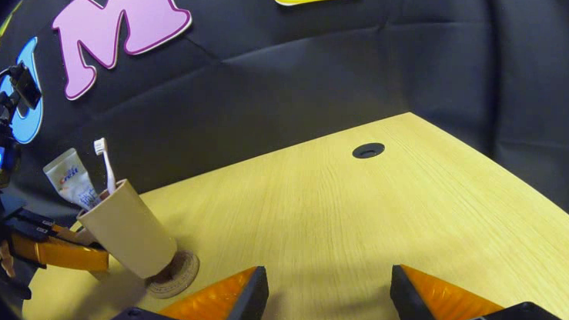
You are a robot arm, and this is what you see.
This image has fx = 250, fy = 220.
Comparing the cup at (128, 231) and the coaster at (174, 275), the smaller distance from the camera belongs to the cup.
Comparing the point at (176, 288) and the point at (405, 295), the smaller distance from the camera belongs to the point at (405, 295).
Comparing the point at (441, 115) and the point at (306, 175), the smaller distance from the camera belongs to the point at (306, 175).
Comparing the point at (306, 293) and the point at (300, 56), the smaller distance from the camera belongs to the point at (306, 293).
Seen from the camera, the point at (310, 98) lies at a depth of 18.1in.
